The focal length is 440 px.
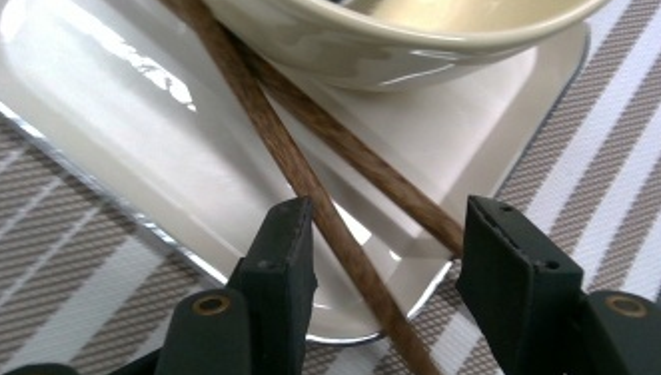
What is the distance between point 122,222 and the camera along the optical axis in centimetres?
12.4

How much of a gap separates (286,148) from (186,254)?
4.1 centimetres

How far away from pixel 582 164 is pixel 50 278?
0.176 m

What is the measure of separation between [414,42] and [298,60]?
0.037 m

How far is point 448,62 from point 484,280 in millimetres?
45

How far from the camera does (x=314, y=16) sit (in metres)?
0.075

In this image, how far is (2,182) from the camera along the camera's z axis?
12.1cm

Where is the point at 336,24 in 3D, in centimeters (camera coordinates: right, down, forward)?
(0.1, -2.8, 7.5)

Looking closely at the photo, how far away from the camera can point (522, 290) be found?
0.072m

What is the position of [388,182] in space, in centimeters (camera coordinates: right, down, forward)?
(1.6, -0.1, 11.7)

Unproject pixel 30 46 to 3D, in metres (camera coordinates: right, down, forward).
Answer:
(-0.084, -0.039, 0.127)

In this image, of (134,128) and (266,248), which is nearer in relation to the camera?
(266,248)

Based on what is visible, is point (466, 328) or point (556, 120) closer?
point (466, 328)

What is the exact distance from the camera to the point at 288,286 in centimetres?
7.1

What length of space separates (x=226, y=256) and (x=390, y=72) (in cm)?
6.8

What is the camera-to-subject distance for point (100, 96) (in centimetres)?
12.8

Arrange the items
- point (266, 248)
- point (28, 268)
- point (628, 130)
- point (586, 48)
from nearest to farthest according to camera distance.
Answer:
point (266, 248)
point (28, 268)
point (586, 48)
point (628, 130)

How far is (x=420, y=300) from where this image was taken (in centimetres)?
11.0

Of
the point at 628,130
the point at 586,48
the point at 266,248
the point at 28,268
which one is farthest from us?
the point at 628,130

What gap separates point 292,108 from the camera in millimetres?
132

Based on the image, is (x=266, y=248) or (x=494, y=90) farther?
(x=494, y=90)

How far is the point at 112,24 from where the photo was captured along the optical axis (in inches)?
5.22
